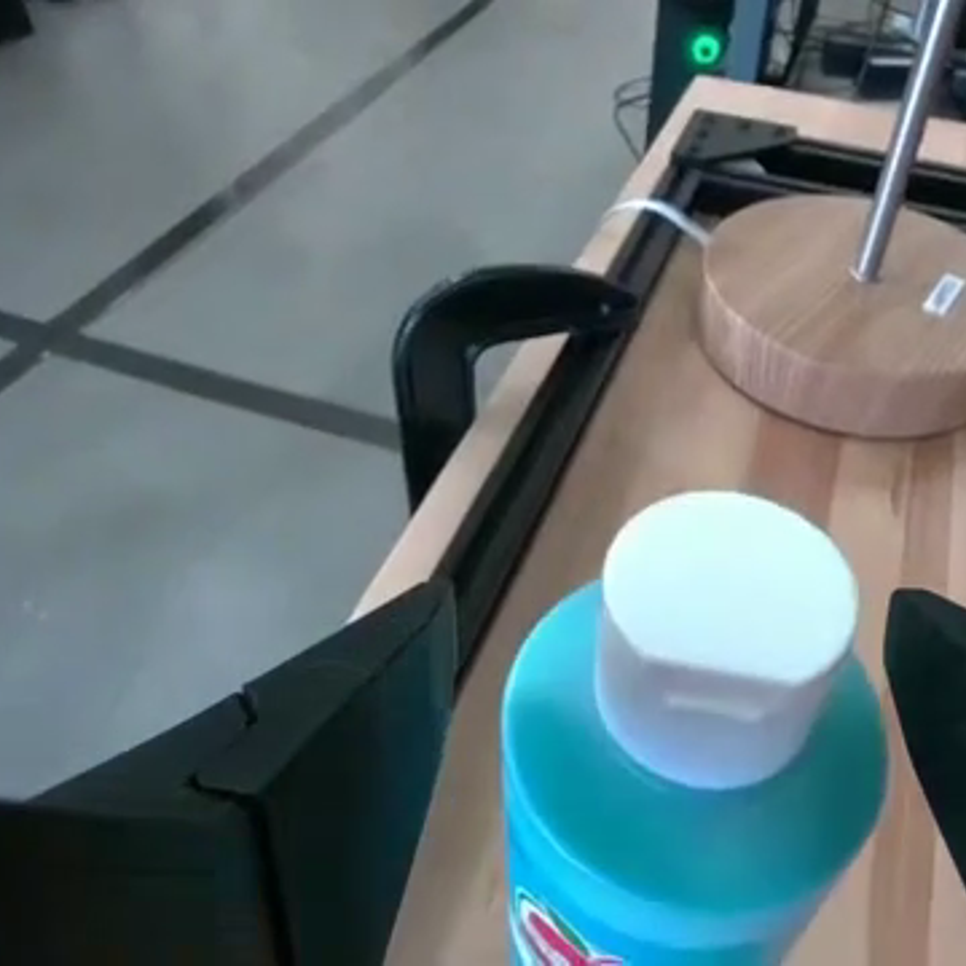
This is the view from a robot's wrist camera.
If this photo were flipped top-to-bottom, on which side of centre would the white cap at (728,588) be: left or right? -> right
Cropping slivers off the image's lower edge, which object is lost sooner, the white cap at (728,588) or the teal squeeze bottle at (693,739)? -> the teal squeeze bottle
